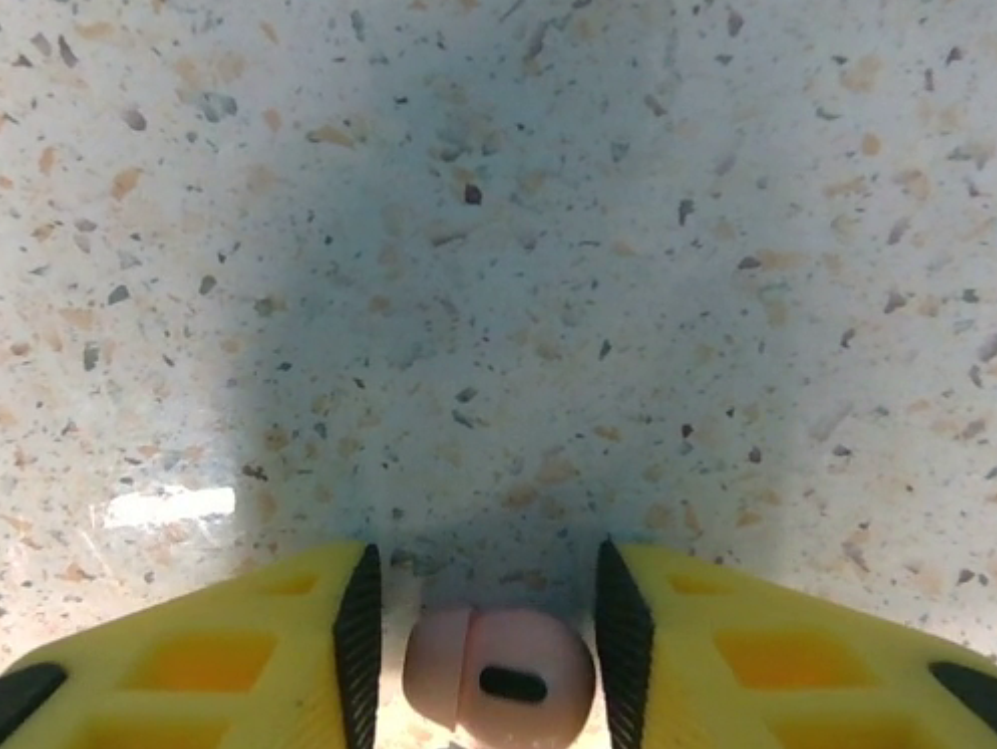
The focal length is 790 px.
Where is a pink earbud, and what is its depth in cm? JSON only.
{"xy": [506, 675], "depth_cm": 8.3}
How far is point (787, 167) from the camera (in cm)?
8.0
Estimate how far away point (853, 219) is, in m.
0.081
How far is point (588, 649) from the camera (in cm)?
8.9
